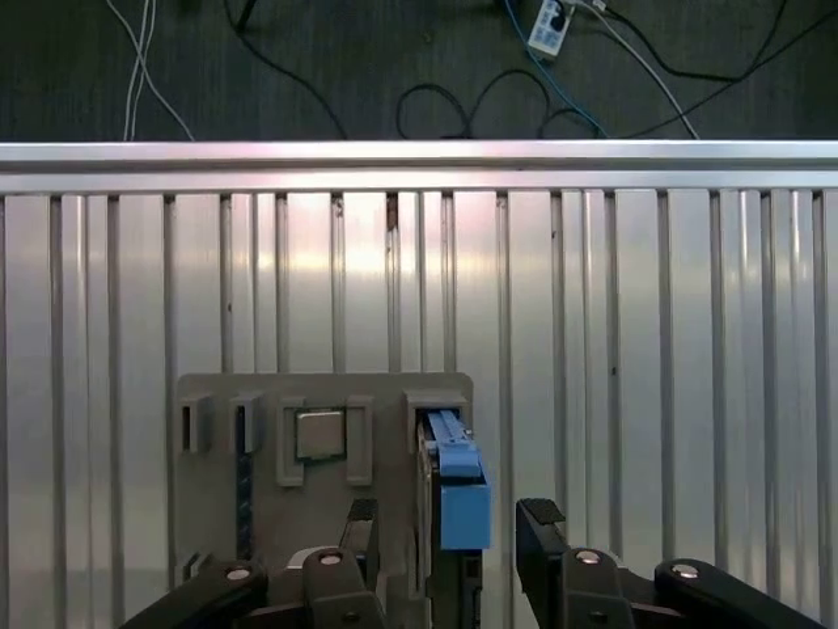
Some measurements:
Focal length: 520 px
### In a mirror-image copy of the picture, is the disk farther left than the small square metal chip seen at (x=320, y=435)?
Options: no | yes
yes

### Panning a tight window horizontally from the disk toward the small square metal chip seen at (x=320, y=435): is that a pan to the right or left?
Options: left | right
left

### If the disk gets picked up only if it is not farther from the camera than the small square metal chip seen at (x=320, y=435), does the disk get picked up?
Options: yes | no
yes

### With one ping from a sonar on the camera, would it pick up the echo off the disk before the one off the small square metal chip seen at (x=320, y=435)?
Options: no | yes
yes

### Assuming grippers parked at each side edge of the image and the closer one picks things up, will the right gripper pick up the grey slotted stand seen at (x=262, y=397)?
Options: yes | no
no

